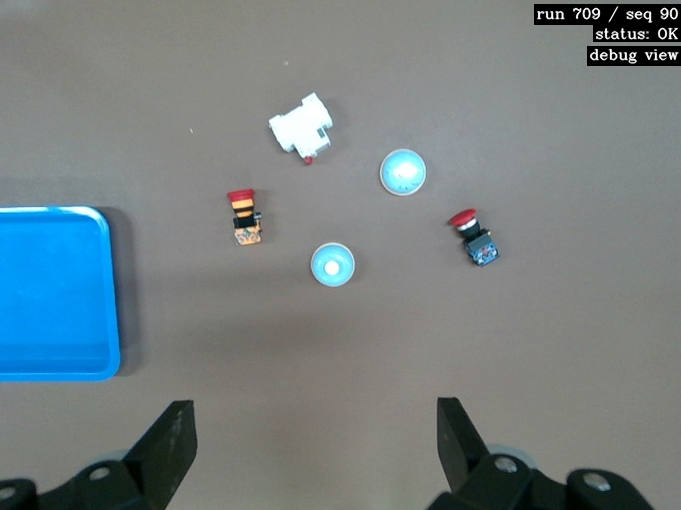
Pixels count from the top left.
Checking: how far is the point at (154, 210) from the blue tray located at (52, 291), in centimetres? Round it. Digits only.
21
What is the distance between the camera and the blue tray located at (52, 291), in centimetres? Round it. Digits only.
63
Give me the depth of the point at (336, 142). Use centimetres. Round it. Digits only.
59
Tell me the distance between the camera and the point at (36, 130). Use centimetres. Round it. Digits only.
60
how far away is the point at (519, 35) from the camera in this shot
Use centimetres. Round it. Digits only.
56
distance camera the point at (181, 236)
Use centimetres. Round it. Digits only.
61
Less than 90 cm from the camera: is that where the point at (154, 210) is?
Yes.
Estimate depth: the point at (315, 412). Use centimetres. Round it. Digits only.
64
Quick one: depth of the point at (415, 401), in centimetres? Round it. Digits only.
63
